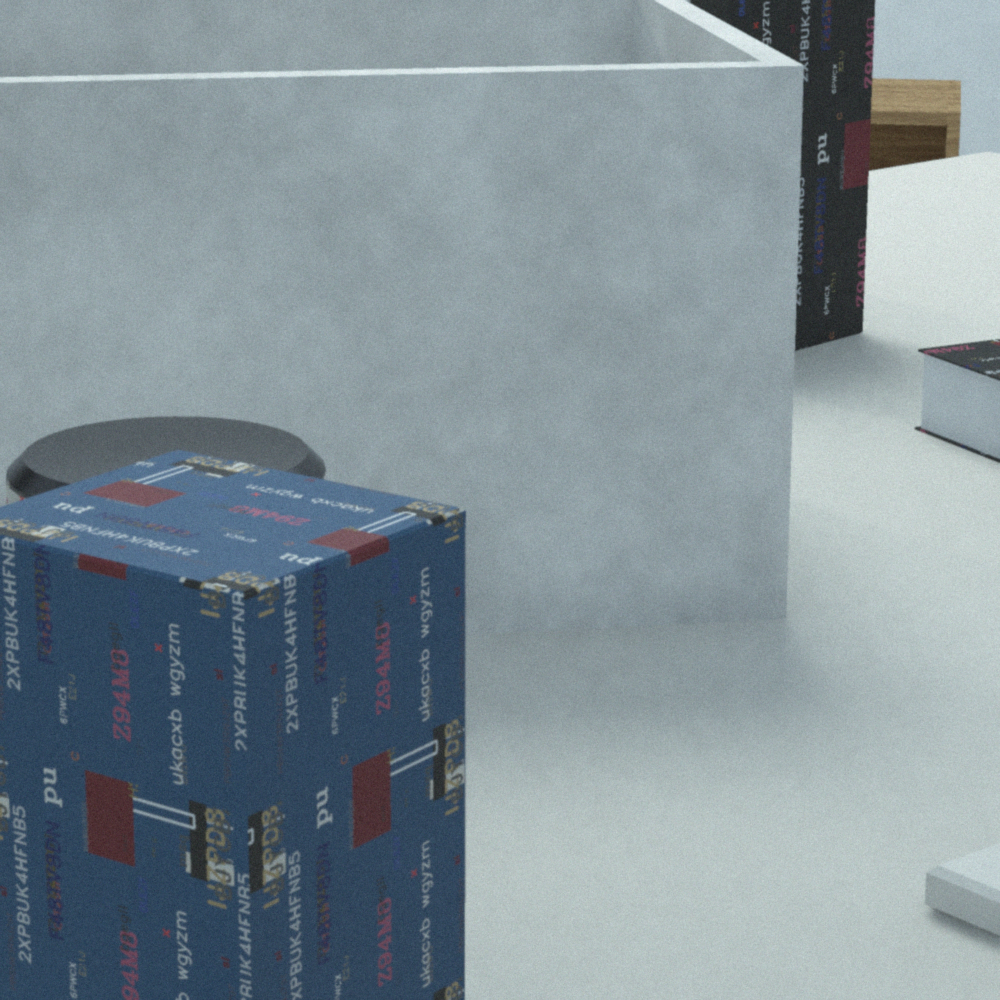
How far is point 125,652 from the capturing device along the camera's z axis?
0.579 m

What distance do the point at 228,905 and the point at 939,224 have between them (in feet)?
3.413

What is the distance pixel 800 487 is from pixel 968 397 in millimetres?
87

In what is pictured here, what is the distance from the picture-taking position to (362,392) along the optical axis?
91.5cm

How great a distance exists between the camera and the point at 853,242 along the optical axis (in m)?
1.311

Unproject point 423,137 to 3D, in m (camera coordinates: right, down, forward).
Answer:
(-0.022, -0.104, 0.897)

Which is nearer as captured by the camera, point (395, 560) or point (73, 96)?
point (395, 560)

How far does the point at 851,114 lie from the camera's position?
129.3 centimetres

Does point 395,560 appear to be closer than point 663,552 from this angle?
Yes

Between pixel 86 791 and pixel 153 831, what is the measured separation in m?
0.017

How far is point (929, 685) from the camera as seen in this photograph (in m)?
0.900

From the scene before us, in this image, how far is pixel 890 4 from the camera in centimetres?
392.6

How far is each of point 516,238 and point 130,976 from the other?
363 mm

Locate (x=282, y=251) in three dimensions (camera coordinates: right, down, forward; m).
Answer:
(-0.063, -0.072, 0.900)

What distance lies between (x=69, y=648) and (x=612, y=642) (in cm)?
36.7

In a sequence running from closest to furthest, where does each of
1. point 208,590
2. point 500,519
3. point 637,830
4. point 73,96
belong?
1. point 208,590
2. point 637,830
3. point 73,96
4. point 500,519

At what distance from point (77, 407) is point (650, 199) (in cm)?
17.8

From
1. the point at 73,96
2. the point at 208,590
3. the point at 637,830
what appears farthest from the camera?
the point at 73,96

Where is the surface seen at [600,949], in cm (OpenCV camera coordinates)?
(2.3, 10.4, 72.4)

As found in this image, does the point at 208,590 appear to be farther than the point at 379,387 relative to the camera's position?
No

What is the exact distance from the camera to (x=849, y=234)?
1308mm

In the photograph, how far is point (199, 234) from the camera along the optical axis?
0.894 meters

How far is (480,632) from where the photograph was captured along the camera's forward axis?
942 mm
